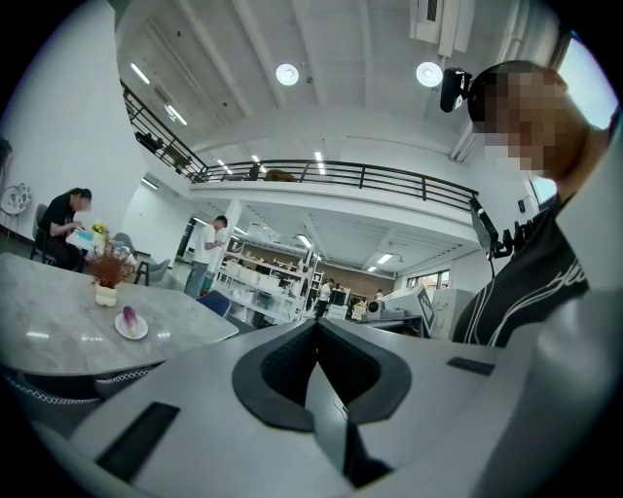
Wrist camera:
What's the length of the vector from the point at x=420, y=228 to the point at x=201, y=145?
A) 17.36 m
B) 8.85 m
B)

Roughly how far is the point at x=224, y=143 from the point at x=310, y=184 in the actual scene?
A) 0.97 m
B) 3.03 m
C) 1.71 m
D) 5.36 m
D)

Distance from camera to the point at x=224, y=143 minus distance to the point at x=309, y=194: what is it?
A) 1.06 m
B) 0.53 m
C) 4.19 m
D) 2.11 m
D)

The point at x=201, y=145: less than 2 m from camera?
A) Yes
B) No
B)

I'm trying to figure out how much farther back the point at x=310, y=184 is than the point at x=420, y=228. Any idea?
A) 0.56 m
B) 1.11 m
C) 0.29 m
A)

